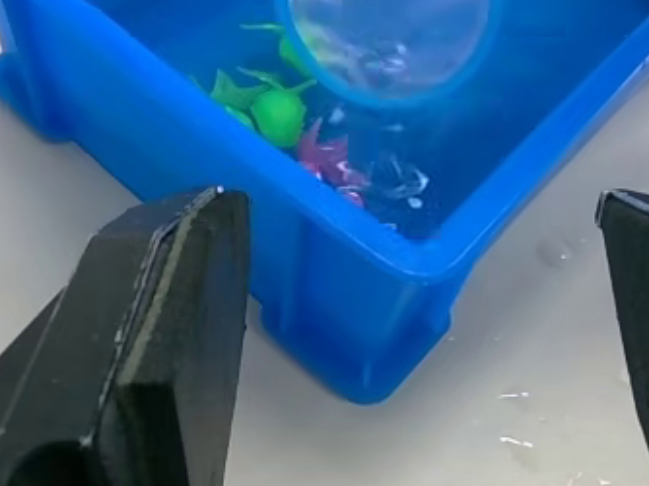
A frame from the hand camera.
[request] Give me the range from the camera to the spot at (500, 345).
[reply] 24.4 cm
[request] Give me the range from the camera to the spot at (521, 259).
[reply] 25.8 cm
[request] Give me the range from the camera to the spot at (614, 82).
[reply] 20.6 cm
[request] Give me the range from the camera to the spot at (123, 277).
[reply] 6.7 cm
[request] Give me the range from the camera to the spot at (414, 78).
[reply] 24.3 cm
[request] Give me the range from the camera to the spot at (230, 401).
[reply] 8.0 cm
